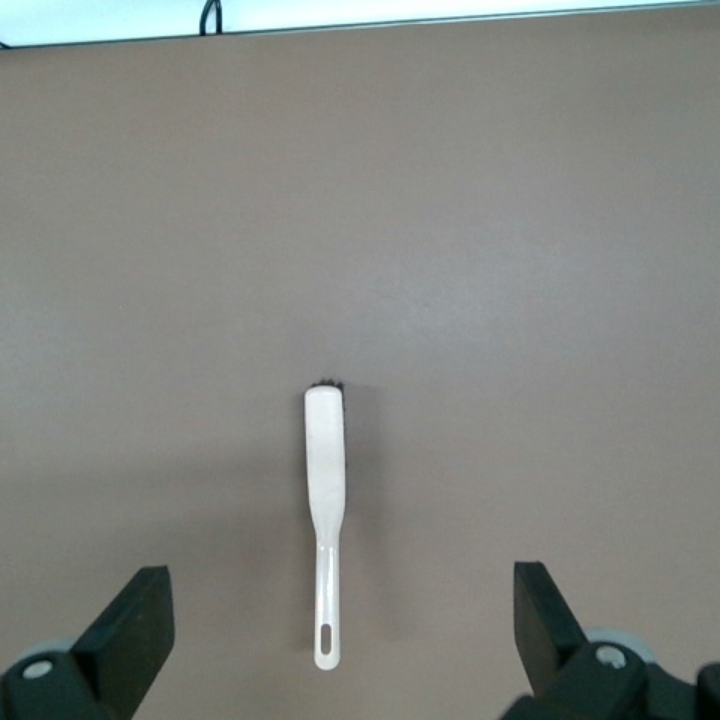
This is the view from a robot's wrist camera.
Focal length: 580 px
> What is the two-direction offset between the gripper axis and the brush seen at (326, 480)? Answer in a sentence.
You'd move 4 centimeters left and 11 centimeters down.
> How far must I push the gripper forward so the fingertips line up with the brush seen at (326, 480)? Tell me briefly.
42 centimeters from the fingertips.
